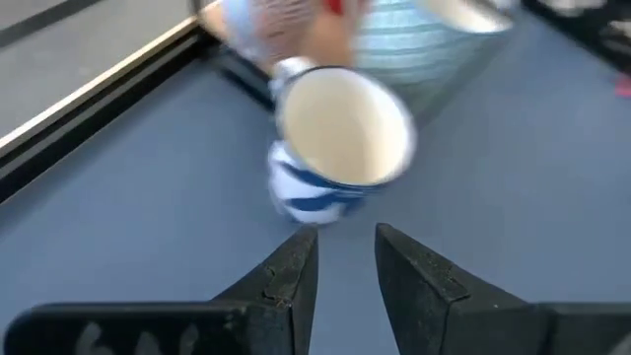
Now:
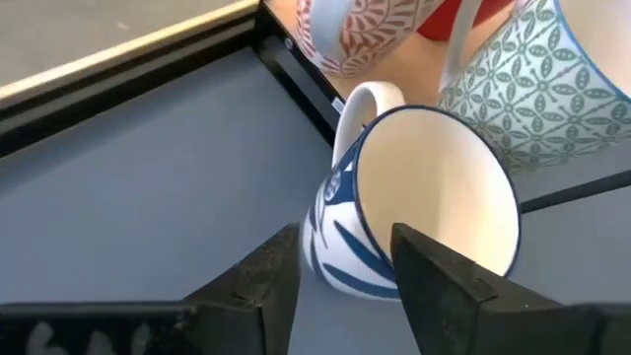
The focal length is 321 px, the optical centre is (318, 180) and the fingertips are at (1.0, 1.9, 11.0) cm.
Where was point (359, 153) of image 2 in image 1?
[285, 115]
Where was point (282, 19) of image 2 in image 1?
[213, 29]
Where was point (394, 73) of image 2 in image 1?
[314, 49]
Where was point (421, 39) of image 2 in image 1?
[332, 17]
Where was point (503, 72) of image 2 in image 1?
[385, 28]
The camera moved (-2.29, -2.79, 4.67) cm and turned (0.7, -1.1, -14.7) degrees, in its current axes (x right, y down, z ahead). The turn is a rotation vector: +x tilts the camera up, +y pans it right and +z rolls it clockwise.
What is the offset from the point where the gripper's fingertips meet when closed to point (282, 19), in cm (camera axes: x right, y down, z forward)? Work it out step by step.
Same point in image 1: (213, 29)
Lens distortion: small
Corrected for the turn = (213, 29) rotated by (-0.7, 1.1, 14.7) degrees = (261, 14)
Disparity in x = 261 - 282 = -21 px
Pixels from centre = 261 - 318 = -57 px
Depth = (focal length * move right - pixels from centre * move ahead) / disparity = (321 * (-2.29) - (-57) * 4.67) / (-21) = (-735.09 - (-266.19)) / (-21) = -468.9 / (-21) = 22.3 cm
Right of the camera = (x - centre x) * depth / focal length = (282 - 318) * 22.3 / 321 = -2.5 cm
Down from the camera = (y - centre y) * depth / focal length = (19 - 180) * 22.3 / 321 = -11.2 cm
From the fingertips = (right, down, depth) - fingertips = (-2.5, -11.2, 22.3) - (1.0, 1.9, 11.0) = (-3.5, -13.1, 11.3) cm
Would the fingertips close on that exact spot? no
